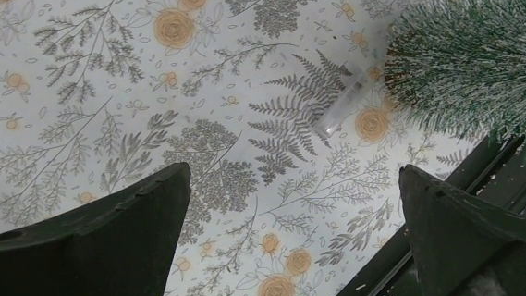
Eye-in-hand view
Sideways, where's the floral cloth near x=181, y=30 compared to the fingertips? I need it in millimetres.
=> 119 mm to the left.
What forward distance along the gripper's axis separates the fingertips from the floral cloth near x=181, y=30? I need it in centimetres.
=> 23.2 cm.
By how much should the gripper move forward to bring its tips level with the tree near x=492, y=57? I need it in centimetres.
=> 9.8 cm.
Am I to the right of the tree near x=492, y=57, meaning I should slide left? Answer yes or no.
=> No.
